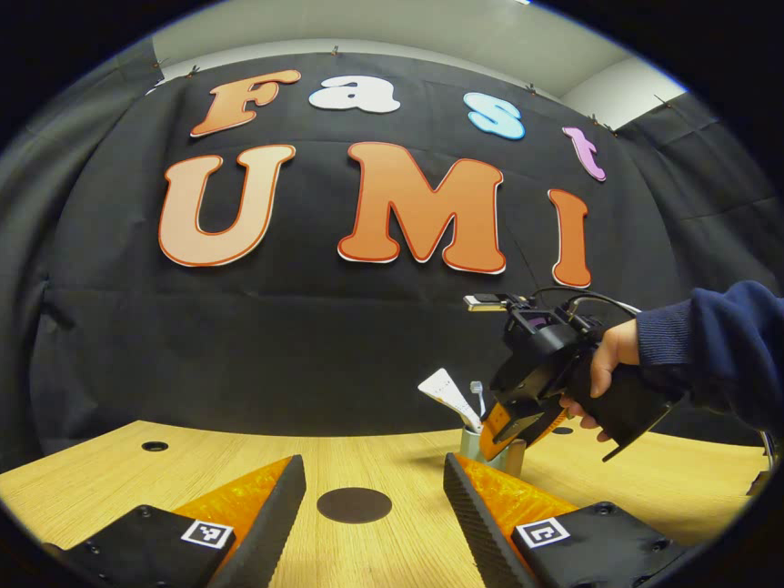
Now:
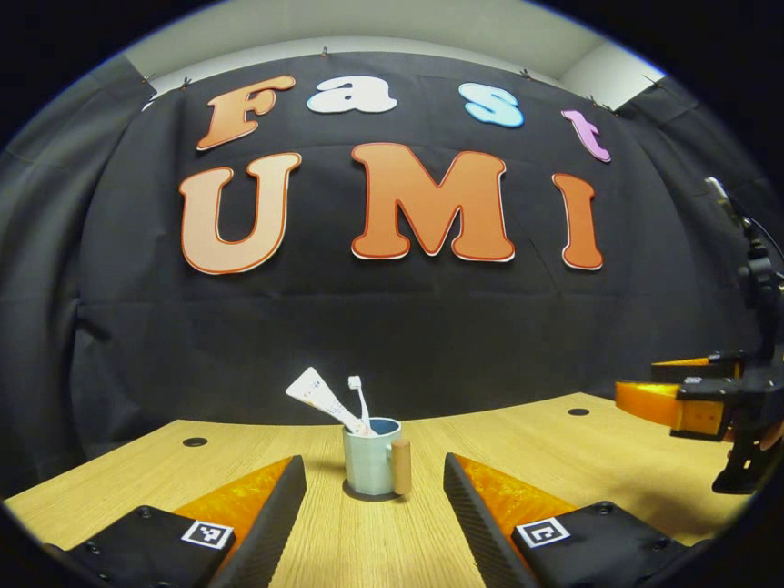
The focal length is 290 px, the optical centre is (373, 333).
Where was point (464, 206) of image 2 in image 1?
[458, 213]
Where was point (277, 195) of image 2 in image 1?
[266, 187]
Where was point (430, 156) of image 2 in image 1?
[428, 160]
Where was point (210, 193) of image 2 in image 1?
[196, 180]
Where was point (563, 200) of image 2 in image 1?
[557, 216]
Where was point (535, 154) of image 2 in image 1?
[532, 167]
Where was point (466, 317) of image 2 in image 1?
[451, 328]
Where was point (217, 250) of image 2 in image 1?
[195, 241]
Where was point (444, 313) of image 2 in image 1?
[429, 323]
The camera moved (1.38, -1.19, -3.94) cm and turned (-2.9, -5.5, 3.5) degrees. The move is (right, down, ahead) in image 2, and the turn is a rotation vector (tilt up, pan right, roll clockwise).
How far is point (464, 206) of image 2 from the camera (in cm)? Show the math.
Same point in image 1: (458, 213)
Lens distortion: too large to triangulate
Estimated depth ~ 54.1 cm
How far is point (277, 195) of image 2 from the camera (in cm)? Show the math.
Same point in image 1: (266, 187)
Lens distortion: too large to triangulate
Estimated depth ~ 51.1 cm
